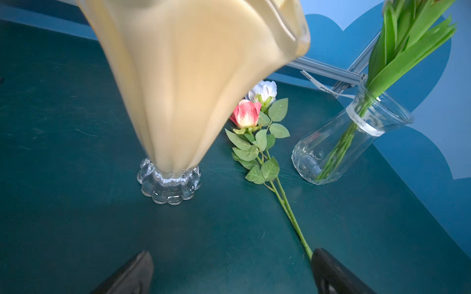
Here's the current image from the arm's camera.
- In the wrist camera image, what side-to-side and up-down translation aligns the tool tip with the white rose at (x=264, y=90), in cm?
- 7 cm to the right / 4 cm up.
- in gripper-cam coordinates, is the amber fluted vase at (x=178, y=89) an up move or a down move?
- Up.
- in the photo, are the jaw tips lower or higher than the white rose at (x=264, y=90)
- Lower.
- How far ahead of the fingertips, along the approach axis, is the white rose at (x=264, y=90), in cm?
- 34 cm.
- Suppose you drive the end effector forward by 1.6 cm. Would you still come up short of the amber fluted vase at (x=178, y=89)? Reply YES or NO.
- YES.
